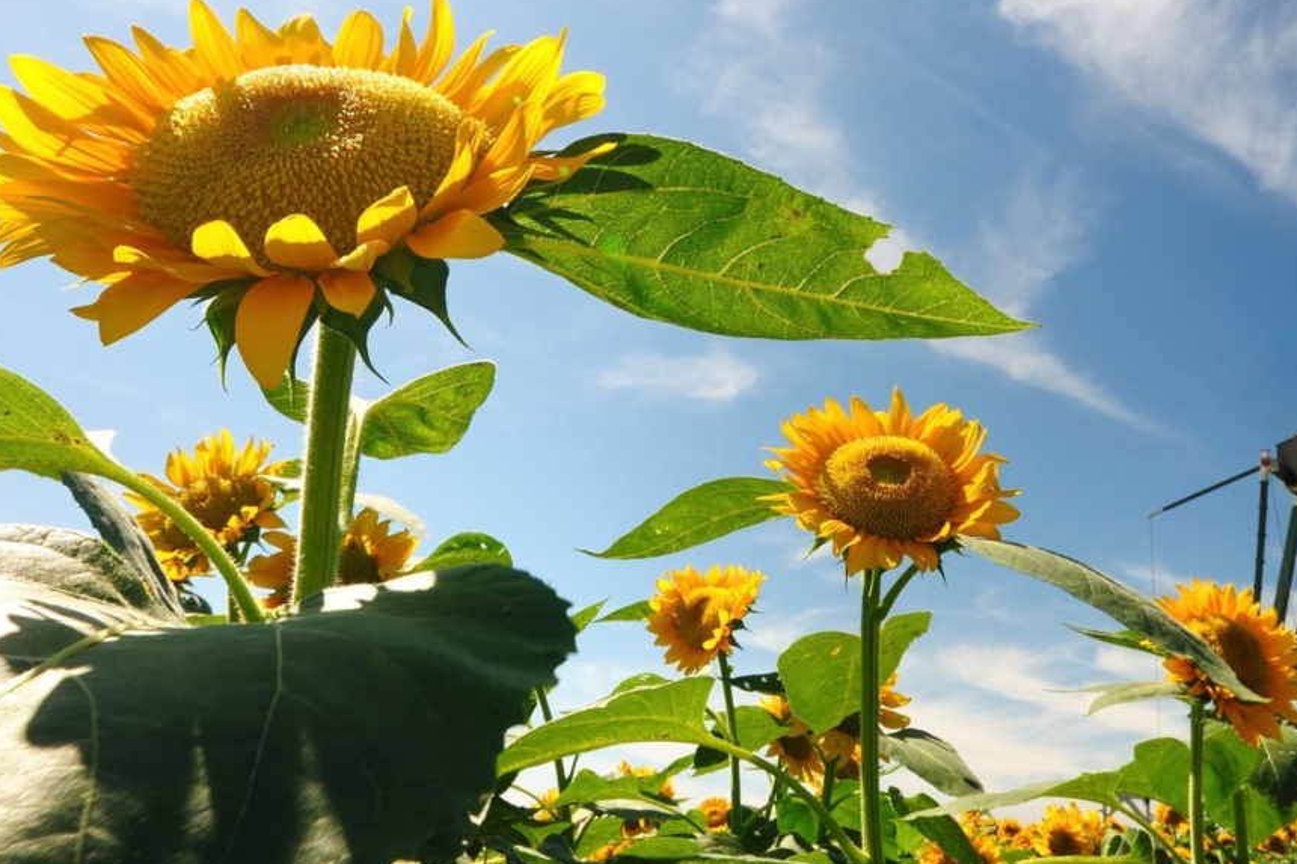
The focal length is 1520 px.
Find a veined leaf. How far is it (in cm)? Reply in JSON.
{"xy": [732, 254], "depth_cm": 54.7}
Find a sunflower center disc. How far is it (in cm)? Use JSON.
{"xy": [294, 151], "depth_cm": 56.7}
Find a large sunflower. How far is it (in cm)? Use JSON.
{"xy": [270, 168], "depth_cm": 56.1}
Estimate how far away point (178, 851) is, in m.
0.34
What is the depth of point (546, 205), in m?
0.55
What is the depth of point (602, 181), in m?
0.55
